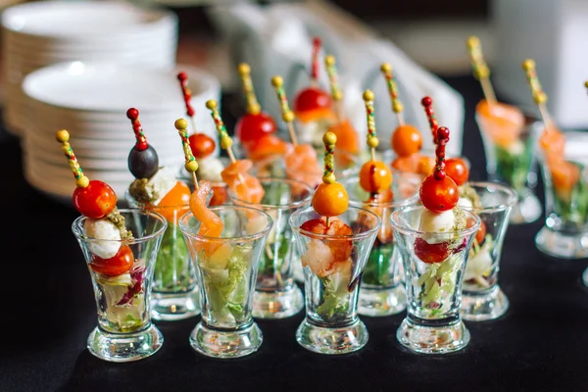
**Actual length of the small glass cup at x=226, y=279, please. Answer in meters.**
0.099

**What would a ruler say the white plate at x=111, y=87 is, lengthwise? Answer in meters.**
0.170

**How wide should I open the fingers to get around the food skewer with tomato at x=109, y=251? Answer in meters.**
0.029

